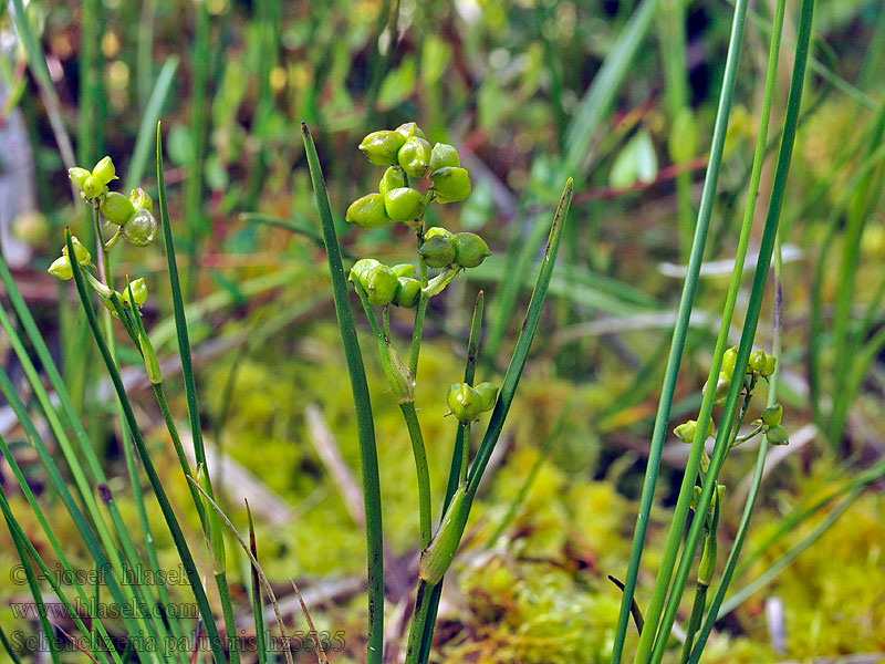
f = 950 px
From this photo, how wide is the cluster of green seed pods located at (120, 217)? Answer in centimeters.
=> approximately 1.3 cm
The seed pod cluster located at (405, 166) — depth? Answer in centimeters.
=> approximately 13.6 cm
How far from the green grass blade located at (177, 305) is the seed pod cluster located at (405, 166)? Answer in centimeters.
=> approximately 4.1 cm
